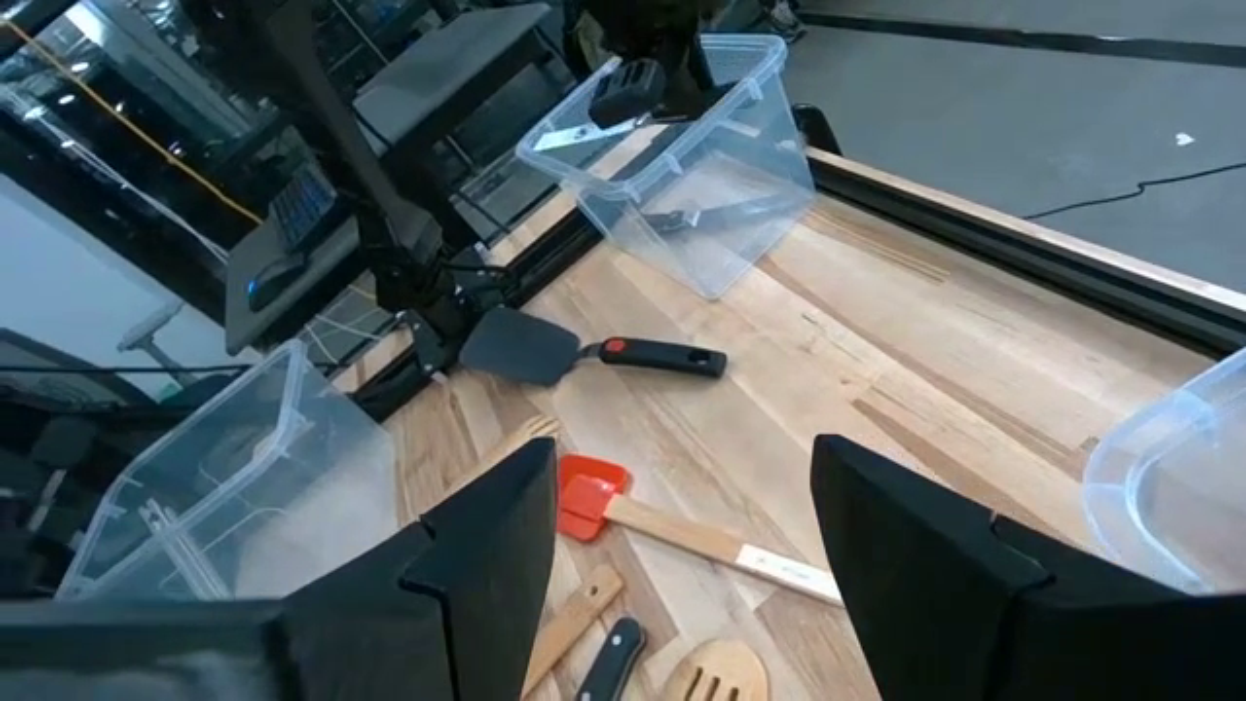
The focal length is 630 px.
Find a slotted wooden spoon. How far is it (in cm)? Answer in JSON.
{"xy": [721, 672], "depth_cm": 35.3}
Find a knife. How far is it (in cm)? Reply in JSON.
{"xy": [608, 663], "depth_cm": 38.4}
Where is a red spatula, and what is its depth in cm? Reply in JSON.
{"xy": [594, 479], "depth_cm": 50.0}
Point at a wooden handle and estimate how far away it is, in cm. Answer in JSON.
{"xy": [707, 542], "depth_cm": 41.2}
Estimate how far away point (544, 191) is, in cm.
319.3
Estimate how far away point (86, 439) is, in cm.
62.8
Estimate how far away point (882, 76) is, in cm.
221.4
